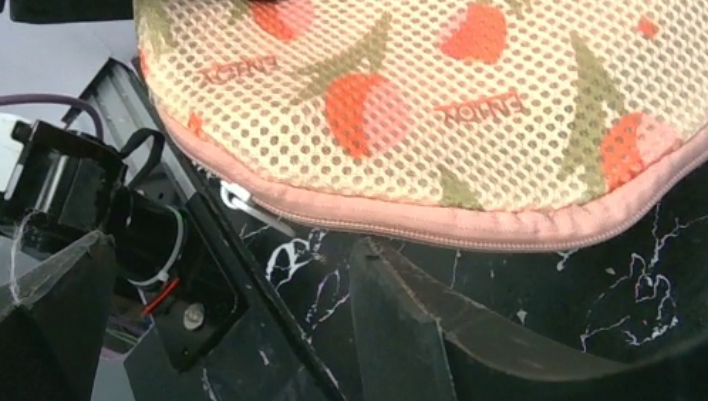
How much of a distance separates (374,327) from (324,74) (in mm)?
68

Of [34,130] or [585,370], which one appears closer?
[585,370]

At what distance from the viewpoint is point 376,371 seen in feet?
0.39

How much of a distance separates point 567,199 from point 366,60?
2.38 inches

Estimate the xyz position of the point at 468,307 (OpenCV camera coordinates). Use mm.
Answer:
(17, 16, 100)

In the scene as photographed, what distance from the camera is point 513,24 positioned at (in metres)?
0.17

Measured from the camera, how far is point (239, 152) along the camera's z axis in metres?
0.14

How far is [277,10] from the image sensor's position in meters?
0.18

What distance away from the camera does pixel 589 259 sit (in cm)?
29.8

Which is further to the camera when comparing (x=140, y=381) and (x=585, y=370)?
(x=140, y=381)

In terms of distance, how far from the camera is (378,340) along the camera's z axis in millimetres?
117

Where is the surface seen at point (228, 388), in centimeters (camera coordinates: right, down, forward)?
(-8.1, 11.9, 38.7)

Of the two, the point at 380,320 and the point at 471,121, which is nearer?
the point at 380,320

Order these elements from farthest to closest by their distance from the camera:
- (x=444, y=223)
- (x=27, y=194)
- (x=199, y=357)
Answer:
(x=199, y=357), (x=27, y=194), (x=444, y=223)

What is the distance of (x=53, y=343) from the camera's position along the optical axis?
9.8 cm

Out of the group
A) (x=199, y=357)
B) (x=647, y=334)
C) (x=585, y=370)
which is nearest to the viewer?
(x=585, y=370)

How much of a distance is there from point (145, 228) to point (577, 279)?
277 millimetres

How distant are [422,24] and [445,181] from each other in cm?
5.3

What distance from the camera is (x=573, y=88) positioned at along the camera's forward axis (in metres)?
0.16

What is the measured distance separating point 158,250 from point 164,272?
1.8 cm

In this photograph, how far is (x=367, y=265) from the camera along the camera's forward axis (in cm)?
12.6

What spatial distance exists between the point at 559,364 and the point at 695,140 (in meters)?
0.11

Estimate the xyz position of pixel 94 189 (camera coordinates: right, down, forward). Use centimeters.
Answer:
(-16.5, -0.7, 37.3)
